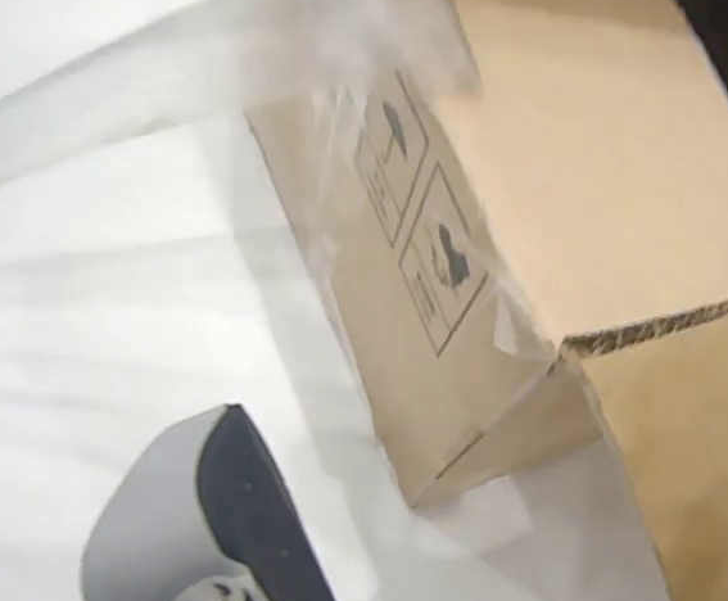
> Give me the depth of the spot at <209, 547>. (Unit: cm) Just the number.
8.6
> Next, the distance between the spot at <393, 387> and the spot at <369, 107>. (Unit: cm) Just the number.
9.6
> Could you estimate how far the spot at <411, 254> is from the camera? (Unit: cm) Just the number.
19.0
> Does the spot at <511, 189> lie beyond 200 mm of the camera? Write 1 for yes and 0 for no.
0
